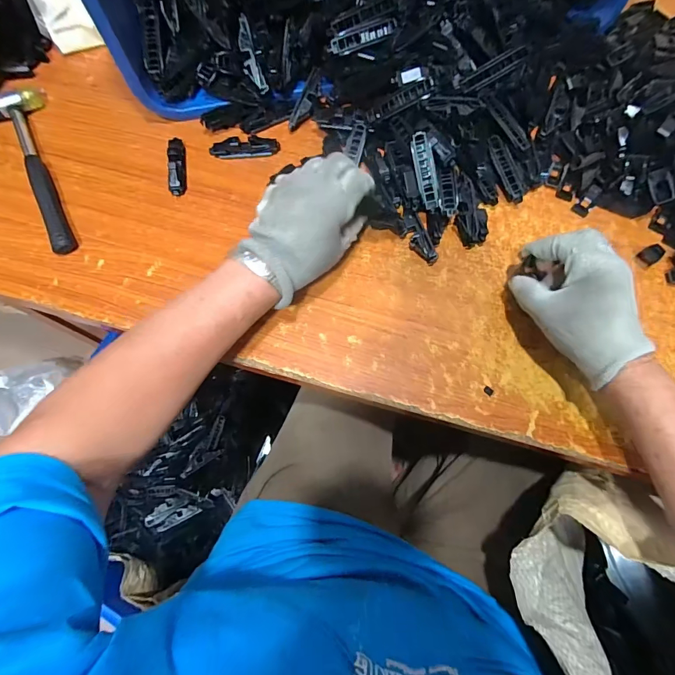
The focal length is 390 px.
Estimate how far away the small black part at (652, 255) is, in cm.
40.9
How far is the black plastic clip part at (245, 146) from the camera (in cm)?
45.7
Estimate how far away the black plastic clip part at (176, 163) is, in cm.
45.1
